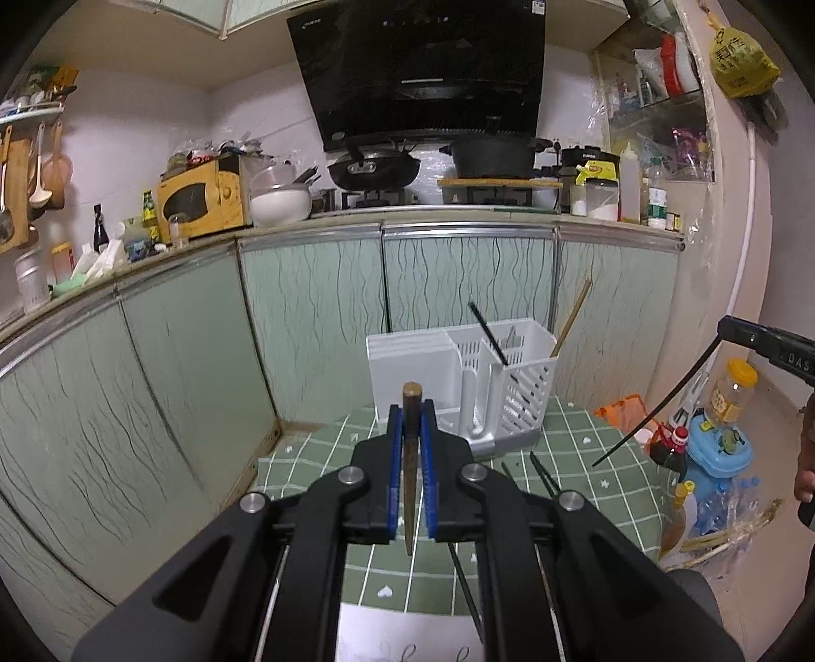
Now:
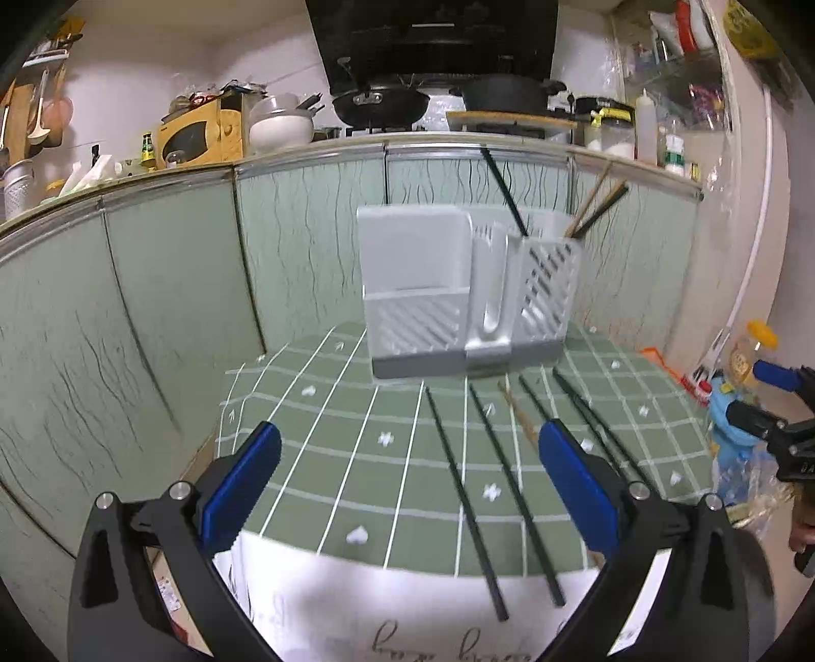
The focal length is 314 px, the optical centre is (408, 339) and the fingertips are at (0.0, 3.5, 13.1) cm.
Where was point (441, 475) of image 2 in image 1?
[441, 547]
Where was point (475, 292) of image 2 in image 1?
[465, 406]
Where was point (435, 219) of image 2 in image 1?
[431, 355]
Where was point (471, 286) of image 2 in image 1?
[461, 405]
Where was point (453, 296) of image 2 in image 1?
[447, 414]
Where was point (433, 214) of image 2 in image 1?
[429, 349]
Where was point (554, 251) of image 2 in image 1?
[531, 371]
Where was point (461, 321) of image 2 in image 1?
[454, 429]
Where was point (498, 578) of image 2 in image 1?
[480, 615]
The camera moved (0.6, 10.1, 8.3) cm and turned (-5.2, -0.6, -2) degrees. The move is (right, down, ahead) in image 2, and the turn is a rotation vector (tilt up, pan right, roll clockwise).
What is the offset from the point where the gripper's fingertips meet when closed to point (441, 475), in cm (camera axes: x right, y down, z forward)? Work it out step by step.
In image 1: (441, 547)
Lens distortion: too large to triangulate
Estimated depth ~ 24.1 cm
Right of the camera ~ 2.7 cm
Down from the camera ~ 11.2 cm
From the fingertips = (right, down, depth) - fingertips = (2.7, 11.2, 24.1) - (0.0, 3.5, 13.1) = (2.7, 7.7, 11.0) cm
Would the fingertips close on that exact spot? no
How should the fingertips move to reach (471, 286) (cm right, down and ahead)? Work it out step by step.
In image 1: (461, 405)
Lens distortion: small
Without the rotation = (461, 405) rotated by (5.2, 0.6, 2) degrees = (462, 378)
Shift in y = 378 - 286 = 92 px
Pixels from centre = 378 - 339 = 39 px
Depth = (focal length * move down - pixels from centre * move ahead) / shift = (314 * 10.1 - 39 * 8.3) / 92 = (3171.4 - 323.7) / 92 = 2847.7 / 92 = 31.0 cm
Right of the camera = (x - centre x) * depth / focal length = (471 - 408) * 31.0 / 314 = 6.2 cm
Down from the camera = (y - centre y) * depth / focal length = (286 - 339) * 31.0 / 314 = -5.2 cm
From the fingertips = (right, down, depth) - fingertips = (6.2, -5.2, 31.0) - (0.0, 3.5, 13.1) = (6.2, -8.7, 17.9) cm
Would the fingertips close on that exact spot? no
